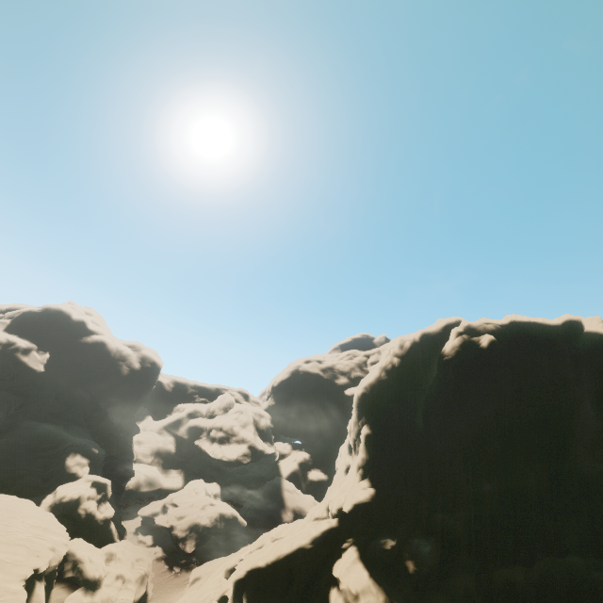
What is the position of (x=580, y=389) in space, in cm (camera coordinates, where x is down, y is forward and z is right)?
(880, 3011, 2790)

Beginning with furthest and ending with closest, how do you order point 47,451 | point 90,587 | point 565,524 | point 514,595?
point 47,451 > point 90,587 > point 565,524 > point 514,595

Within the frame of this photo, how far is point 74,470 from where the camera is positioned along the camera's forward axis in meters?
48.5

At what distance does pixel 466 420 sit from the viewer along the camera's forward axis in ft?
93.9

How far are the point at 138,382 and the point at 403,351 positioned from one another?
6624 cm

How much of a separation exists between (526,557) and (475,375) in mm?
14584

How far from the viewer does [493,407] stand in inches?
1106

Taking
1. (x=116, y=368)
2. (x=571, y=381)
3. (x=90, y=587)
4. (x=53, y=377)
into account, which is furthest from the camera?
(x=116, y=368)

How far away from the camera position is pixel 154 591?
43.3 m

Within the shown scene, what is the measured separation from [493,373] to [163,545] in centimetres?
5945

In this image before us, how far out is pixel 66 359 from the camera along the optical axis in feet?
211

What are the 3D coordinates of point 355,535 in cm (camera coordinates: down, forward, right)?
(2137, 2752, 494)

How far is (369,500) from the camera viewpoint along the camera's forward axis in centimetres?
2873

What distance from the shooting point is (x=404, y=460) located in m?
30.6

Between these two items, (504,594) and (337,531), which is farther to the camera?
(337,531)

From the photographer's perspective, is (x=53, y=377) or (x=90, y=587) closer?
(x=90, y=587)

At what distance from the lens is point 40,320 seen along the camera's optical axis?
64.6 metres

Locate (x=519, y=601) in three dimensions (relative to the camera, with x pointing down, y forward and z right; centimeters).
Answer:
(2160, 2170, 1570)

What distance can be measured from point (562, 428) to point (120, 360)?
271ft

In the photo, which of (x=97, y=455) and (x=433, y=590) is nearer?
(x=433, y=590)

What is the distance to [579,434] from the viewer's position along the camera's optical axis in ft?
89.4

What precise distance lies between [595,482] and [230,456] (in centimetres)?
7137

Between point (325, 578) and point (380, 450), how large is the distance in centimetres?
1150
